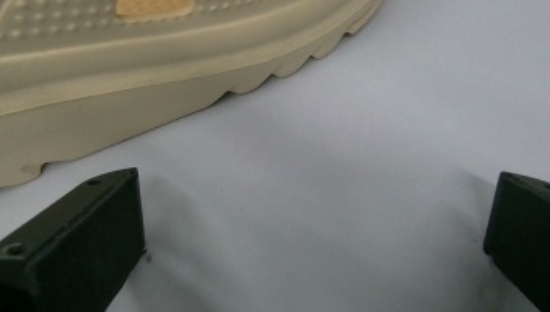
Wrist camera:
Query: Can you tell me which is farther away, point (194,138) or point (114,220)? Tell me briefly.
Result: I think point (194,138).
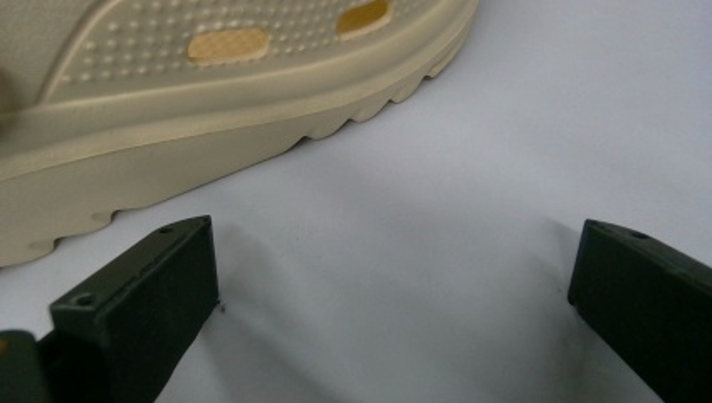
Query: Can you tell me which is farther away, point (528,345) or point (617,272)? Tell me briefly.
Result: I think point (528,345).
